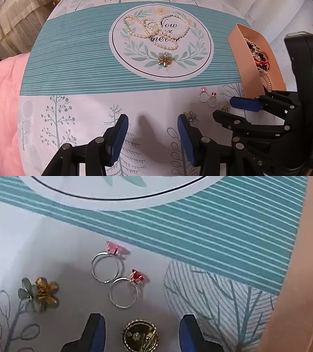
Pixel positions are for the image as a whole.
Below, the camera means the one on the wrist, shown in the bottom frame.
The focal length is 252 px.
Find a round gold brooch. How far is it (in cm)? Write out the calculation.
Location: (139, 337)
Edge pixels: (122, 337), (158, 337)
Size in the image = 158 − 122 = 36 px
Real size ≈ 2.0 cm
Depth = focal length × real size / size in the image = 252 × 2.0 / 36 = 14.0 cm
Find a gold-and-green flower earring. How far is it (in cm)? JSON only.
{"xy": [39, 293], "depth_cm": 14.1}
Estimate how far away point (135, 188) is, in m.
0.152
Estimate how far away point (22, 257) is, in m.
0.150
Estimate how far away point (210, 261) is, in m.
0.140
